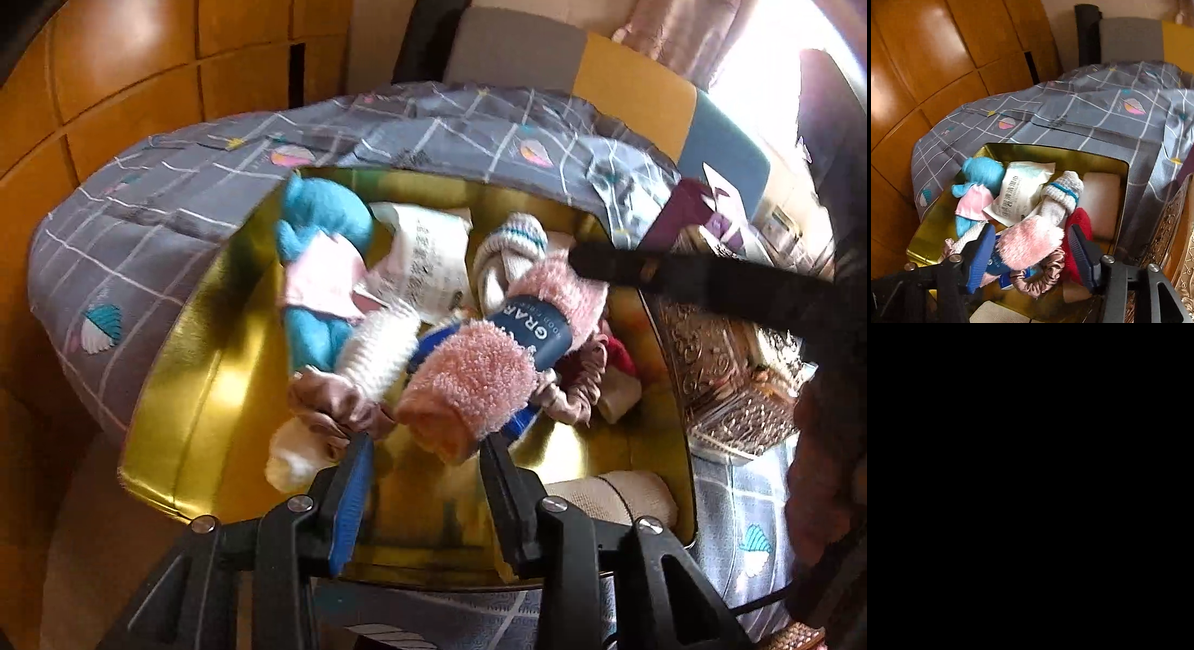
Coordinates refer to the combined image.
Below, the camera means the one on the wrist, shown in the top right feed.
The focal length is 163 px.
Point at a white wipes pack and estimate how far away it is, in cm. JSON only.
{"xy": [1019, 192], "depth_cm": 22.9}
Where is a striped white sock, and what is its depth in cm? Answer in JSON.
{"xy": [1062, 200], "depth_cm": 19.4}
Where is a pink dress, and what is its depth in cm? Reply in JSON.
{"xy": [977, 189], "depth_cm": 24.7}
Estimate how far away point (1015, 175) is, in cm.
24.5
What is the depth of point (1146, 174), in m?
0.21
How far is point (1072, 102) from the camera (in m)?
0.39
